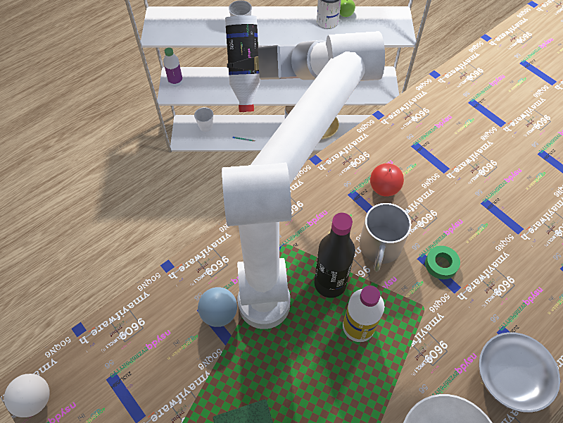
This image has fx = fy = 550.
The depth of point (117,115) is 236.3 cm.
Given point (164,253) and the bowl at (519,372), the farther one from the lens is point (164,253).
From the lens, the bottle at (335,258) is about 87.6 cm away.
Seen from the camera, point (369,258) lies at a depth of 104.1 cm.
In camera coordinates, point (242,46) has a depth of 101.9 cm.
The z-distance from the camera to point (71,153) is 226.1 cm.
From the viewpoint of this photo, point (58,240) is 205.7 cm away.
